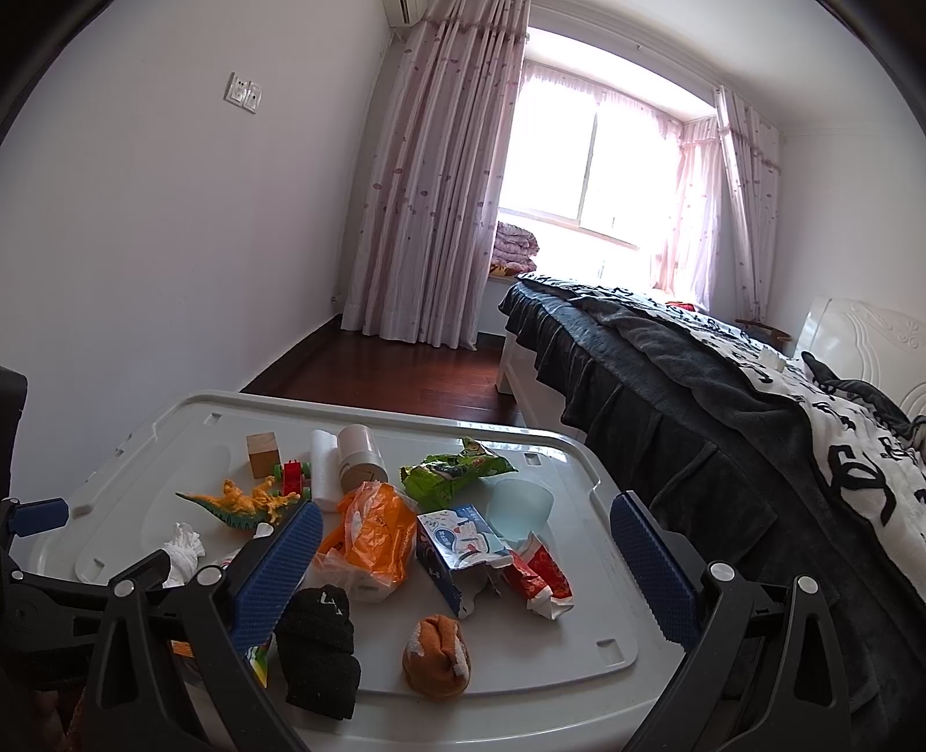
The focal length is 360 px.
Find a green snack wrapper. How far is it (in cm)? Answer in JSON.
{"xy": [432, 481], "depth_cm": 34.6}
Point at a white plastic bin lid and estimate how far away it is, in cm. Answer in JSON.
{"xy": [577, 679], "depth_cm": 19.4}
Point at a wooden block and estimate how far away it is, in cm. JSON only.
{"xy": [261, 445], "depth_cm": 33.9}
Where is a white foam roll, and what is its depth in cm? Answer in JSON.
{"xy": [323, 445], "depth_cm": 38.2}
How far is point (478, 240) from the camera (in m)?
1.86
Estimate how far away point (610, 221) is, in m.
2.36
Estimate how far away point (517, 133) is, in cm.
200.8
